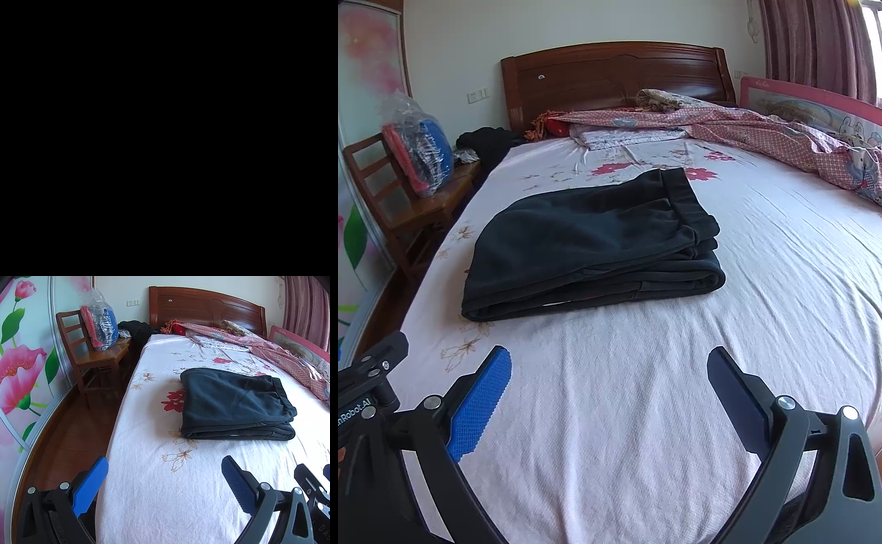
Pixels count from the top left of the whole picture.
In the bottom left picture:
What depth would a depth sensor at the camera report for the white floral bed sheet at (164, 504) in centimeters?

roughly 16.2 cm

How far is the wooden headboard at (204, 306) from where the picture was taken in centimeters?

roughly 141.6 cm

From the camera, how far is the wooden chair at (93, 359) in centimeters?

roughly 84.1 cm

Say how far the wooden chair at (93, 359) is from the wooden headboard at (204, 306). I need it in centimeters.

roughly 156.8 cm

Tell me whether pixel (107, 480) is closer to the camera than pixel (149, 456).

yep

How much farther from the viewer is pixel (117, 381) than pixel (198, 408) in centimeters?

roughly 63.6 cm

What's the range from the camera to pixel (157, 480) in centimeters?

roughly 19.1 cm

Pixel (267, 404) — depth in centimeters?

roughly 26.4 cm

